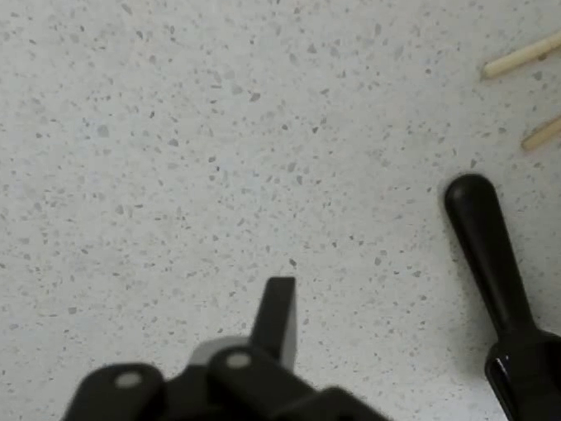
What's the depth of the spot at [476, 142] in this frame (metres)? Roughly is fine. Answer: That's 0.27 metres.
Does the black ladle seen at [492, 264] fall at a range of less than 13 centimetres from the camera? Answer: No.
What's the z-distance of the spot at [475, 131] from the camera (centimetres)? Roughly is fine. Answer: Somewhere near 27 centimetres.
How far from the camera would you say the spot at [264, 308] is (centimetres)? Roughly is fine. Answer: 14 centimetres or so.
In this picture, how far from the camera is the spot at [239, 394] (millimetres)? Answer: It's about 105 millimetres away.
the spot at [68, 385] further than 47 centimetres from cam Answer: No.
